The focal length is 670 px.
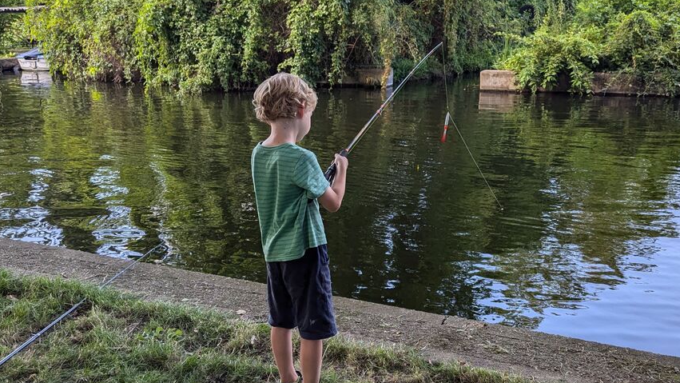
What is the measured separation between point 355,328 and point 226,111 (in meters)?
13.7

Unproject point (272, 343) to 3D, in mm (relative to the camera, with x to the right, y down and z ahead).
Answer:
(-330, 749, 3274)

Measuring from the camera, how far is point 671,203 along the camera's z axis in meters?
8.63

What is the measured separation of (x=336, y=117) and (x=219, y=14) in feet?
23.0

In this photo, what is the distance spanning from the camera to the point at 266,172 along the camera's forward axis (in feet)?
9.97

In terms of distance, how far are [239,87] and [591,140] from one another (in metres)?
12.2

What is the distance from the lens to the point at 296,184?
2985mm

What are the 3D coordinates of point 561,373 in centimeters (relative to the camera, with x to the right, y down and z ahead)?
(124, 102, 367)

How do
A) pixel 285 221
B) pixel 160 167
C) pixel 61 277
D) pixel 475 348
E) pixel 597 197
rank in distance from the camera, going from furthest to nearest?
pixel 160 167, pixel 597 197, pixel 61 277, pixel 475 348, pixel 285 221

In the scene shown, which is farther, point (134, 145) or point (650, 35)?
point (650, 35)

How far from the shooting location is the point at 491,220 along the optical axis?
26.3ft

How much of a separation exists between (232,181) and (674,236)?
237 inches

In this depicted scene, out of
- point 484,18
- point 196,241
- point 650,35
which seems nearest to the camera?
point 196,241

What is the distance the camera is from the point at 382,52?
66.5ft

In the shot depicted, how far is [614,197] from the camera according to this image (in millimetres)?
8903

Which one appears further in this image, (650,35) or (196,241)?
(650,35)

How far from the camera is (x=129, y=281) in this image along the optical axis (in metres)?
5.04

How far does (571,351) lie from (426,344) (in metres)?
0.89

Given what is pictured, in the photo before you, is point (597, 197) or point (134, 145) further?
point (134, 145)

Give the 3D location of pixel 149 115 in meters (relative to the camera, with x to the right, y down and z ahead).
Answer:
(-4.68, -1.86, 16.61)

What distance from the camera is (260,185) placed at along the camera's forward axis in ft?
10.1

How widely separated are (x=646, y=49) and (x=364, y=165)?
1300 centimetres

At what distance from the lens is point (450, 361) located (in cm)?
370
